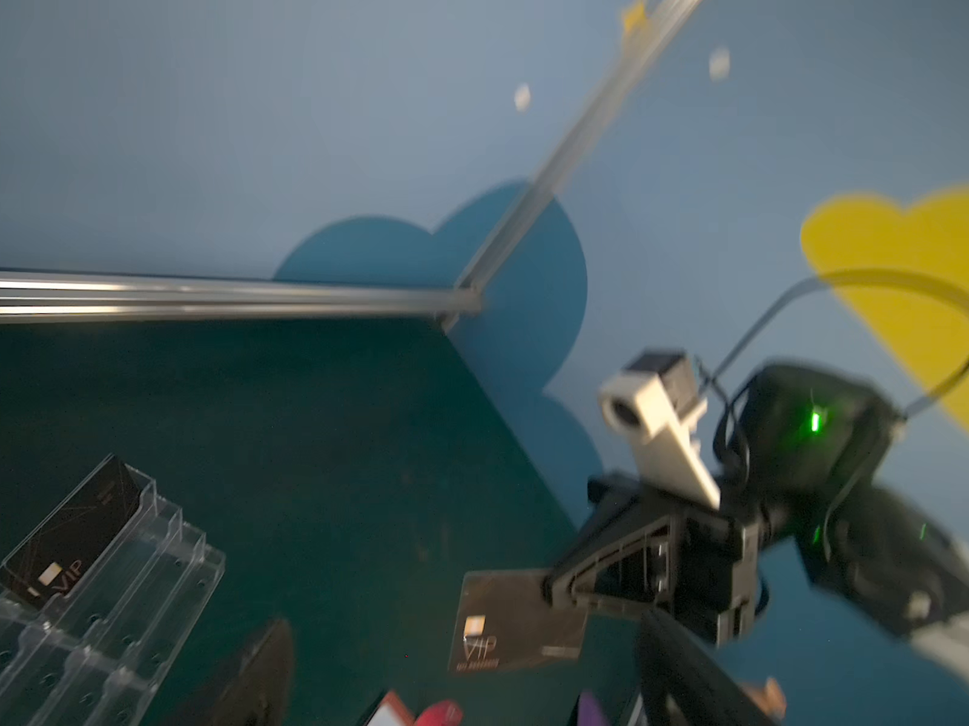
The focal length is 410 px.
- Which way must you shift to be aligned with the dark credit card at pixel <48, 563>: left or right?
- Left
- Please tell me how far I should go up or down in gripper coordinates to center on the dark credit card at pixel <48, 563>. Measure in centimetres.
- Down 11.3 centimetres
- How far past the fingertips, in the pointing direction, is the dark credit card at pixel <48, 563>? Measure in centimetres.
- ~10.9 centimetres
